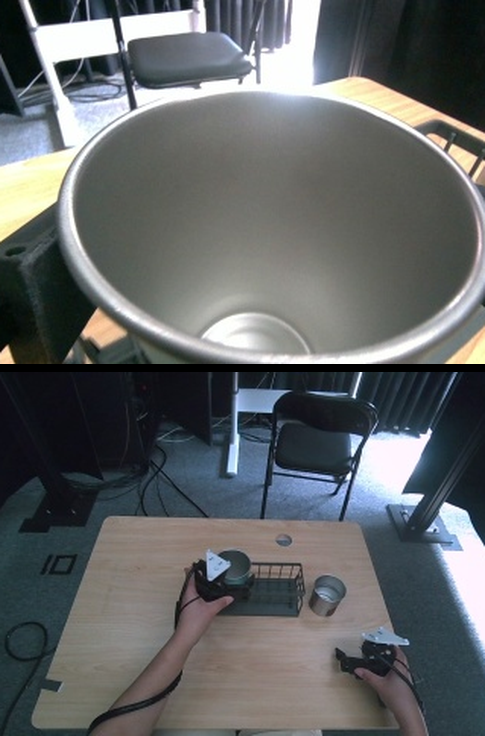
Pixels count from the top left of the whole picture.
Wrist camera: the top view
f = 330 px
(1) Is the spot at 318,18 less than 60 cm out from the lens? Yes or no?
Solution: no
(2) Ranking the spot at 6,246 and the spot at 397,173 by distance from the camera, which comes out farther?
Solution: spot at 397,173
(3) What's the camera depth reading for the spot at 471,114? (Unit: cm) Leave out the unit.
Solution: 115.2
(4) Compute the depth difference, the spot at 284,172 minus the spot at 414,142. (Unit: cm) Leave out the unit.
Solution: 2.2
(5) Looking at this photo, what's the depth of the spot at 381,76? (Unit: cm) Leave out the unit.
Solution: 144.0
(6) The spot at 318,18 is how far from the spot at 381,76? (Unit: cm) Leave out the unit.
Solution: 40.0
